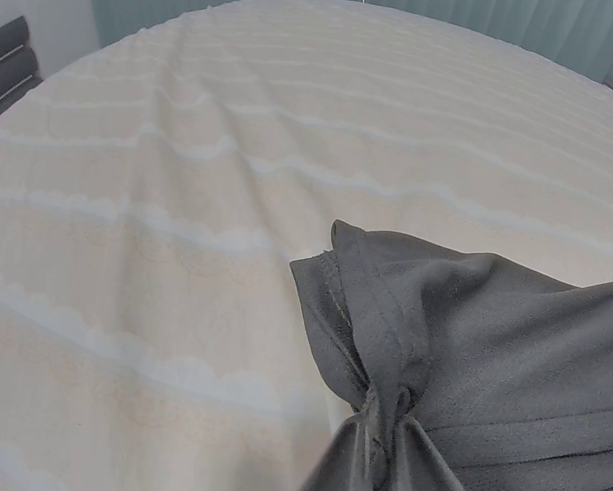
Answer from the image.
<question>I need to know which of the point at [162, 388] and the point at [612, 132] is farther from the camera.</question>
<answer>point at [612, 132]</answer>
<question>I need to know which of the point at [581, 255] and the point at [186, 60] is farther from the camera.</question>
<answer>point at [186, 60]</answer>
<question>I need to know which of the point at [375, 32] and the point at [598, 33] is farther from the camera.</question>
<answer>point at [598, 33]</answer>
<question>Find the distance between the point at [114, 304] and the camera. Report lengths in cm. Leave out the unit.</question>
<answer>14.5</answer>
